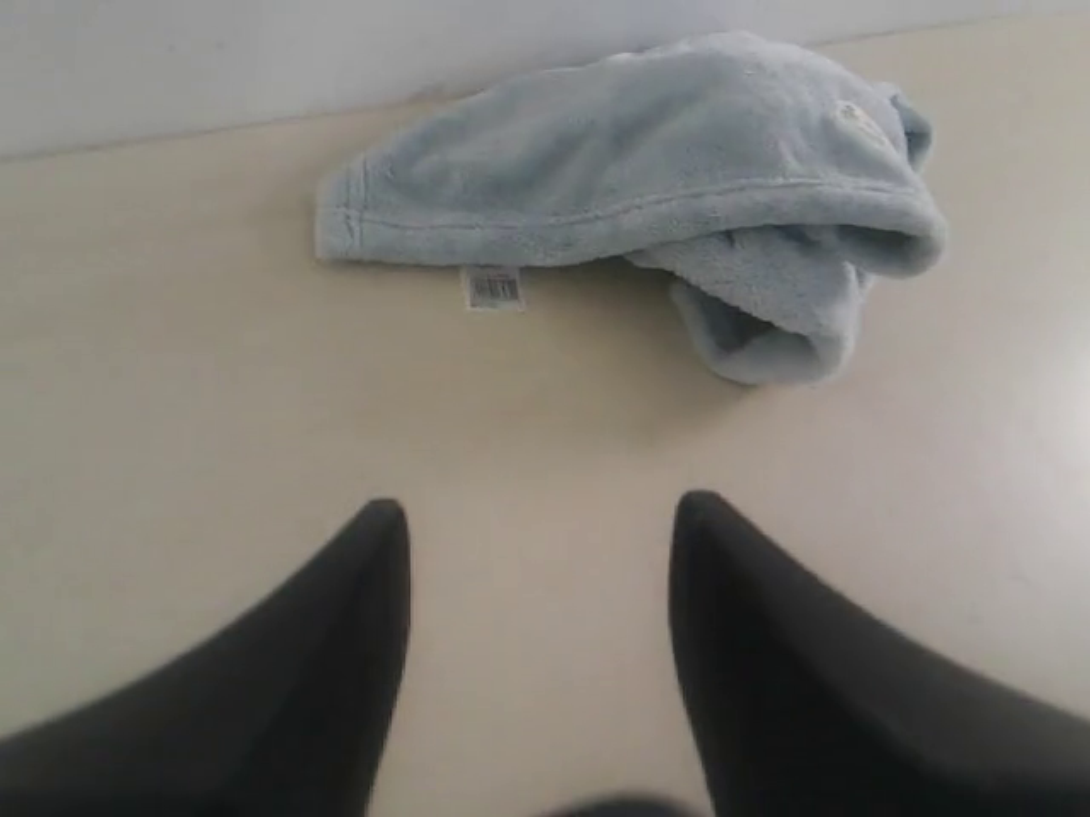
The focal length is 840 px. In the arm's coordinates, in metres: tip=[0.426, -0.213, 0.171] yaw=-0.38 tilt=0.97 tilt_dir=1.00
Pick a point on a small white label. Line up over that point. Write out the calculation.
Small white label: pixel (494, 286)
Spot straight below the gripper: (388, 777)
Error right in the picture ≈ 0.027 m
Error up in the picture ≈ 0.212 m
Picture right, in the arm's axes = (cos(yaw), sin(yaw)) = (cos(-0.38), sin(-0.38)) = (0.929, -0.371)
Picture up, in the arm's axes = (-sin(yaw), cos(yaw)) = (0.371, 0.929)
Move = error right × picture right + error up × picture up = 0.027 × (0.929, -0.371) + 0.212 × (0.371, 0.929) = (0.104, 0.187) m
Goal = tip + move = (0.426, -0.213) + (0.104, 0.187) = (0.530, -0.026) m
Length of the move = √(0.104² + 0.187²) = 0.214 m
Lined up to begin with (within 0.02 m)? 0.214 ≥ 0.02, so no
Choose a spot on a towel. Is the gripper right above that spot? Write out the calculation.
Towel: pixel (648, 164)
Spot straight below the gripper: (388, 777)
Error right in the picture ≈ 0.083 m
Error up in the picture ≈ 0.246 m
Picture right, in the arm's axes = (cos(yaw), sin(yaw)) = (cos(-0.38), sin(-0.38)) = (0.929, -0.371)
Picture up, in the arm's axes = (-sin(yaw), cos(yaw)) = (0.371, 0.929)
Move = error right × picture right + error up × picture up = 0.083 × (0.929, -0.371) + 0.246 × (0.371, 0.929) = (0.168, 0.198) m
Goal = tip + move = (0.426, -0.213) + (0.168, 0.198) = (0.594, -0.015) m
Length of the move = √(0.168² + 0.198²) = 0.260 m
Lined up (within 0.02 m)? 0.260 ≥ 0.02, so no
